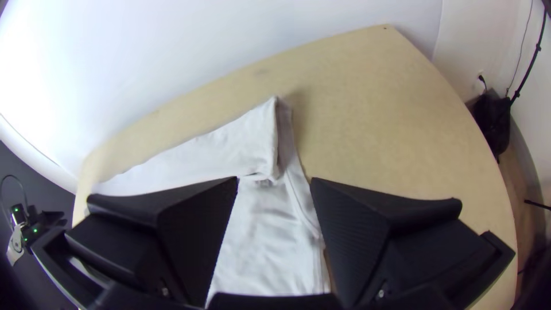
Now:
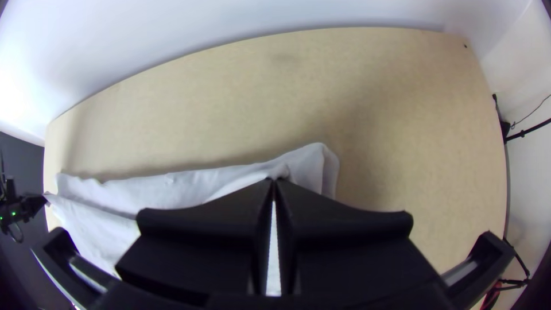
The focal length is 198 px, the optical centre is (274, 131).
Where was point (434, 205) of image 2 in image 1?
[373, 119]
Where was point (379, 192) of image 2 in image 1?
[322, 118]
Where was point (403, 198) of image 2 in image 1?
[342, 118]
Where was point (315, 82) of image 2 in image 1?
[277, 78]
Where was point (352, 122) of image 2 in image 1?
[298, 89]
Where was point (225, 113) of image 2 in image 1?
[230, 104]
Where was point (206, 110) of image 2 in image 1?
[219, 106]
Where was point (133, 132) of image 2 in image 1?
[171, 131]
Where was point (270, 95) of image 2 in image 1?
[253, 90]
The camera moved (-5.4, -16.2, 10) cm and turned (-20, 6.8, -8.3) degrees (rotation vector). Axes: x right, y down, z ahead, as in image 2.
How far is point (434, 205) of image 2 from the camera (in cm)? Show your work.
Match in image 1: (373, 119)
Lens distortion: too large to triangulate
Depth ≈ 14.4 cm
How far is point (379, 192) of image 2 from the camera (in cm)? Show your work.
Match in image 1: (322, 118)
Lens distortion: too large to triangulate
Depth ≈ 16.1 cm
